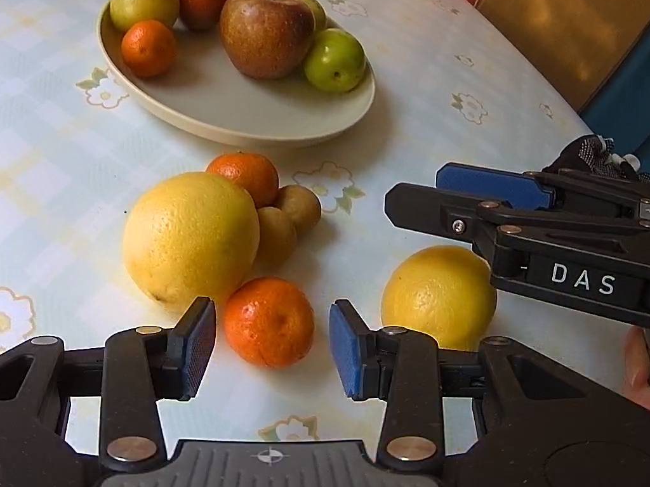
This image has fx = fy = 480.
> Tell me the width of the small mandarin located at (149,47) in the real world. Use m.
about 0.035 meters
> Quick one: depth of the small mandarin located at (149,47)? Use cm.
about 27.0 centimeters
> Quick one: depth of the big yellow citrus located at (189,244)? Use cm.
about 17.4 centimeters
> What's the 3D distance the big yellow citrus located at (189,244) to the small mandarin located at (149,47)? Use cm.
about 15.0 centimeters
